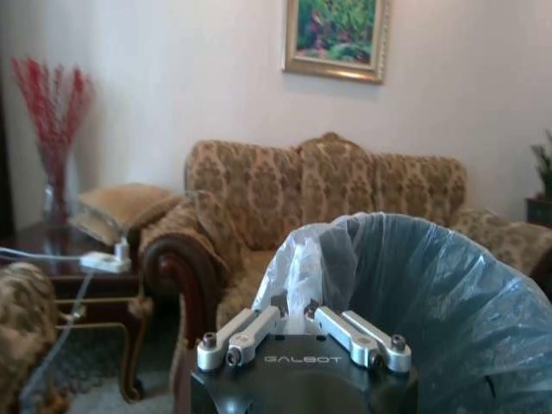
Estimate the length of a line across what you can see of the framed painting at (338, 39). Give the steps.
Real size: about 78.1 cm
Opposite edges: (285, 36), (387, 42)
Size in pixels = sqrt((387 - 285)^2 + (42 - 36)^2) = 102 px
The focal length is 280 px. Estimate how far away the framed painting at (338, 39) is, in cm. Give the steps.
Distance from the camera = focal length * real size / size in pixels = 280 * 78.1 / 102 = 214.4 cm
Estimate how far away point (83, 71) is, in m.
1.78
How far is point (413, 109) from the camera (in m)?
2.24
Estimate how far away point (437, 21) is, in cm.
218.1
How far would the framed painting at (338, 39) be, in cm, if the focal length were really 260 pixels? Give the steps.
Distance from the camera = focal length * real size / size in pixels = 260 * 78.1 / 102 = 199.1 cm
